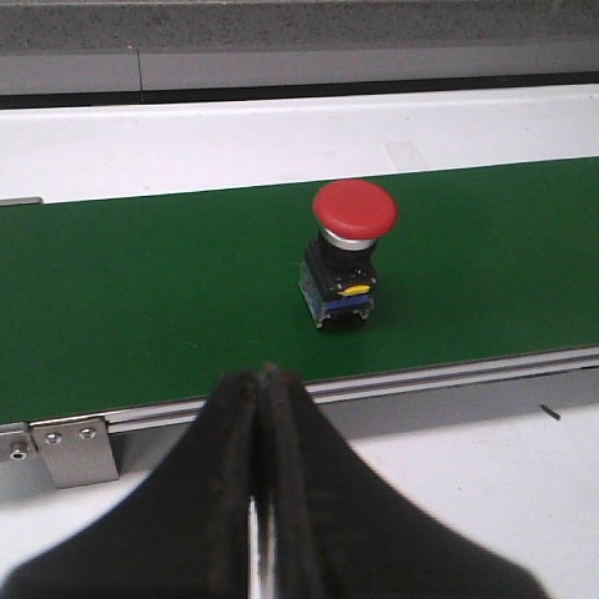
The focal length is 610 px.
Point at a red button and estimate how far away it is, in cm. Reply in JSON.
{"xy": [352, 209], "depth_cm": 27.5}
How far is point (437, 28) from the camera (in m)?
0.552
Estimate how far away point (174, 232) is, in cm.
36.9
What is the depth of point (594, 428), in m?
0.375
